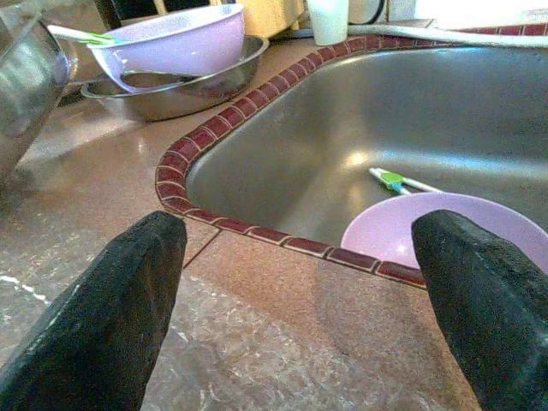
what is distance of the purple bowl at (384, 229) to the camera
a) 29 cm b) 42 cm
a)
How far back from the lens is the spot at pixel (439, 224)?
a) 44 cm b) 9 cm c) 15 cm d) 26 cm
b)
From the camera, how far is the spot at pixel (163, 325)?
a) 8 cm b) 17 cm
a)
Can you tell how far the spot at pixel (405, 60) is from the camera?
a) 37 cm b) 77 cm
a)
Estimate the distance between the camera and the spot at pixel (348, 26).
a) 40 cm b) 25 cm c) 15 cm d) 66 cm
a)
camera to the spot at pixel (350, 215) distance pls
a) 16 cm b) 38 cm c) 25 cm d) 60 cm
b)
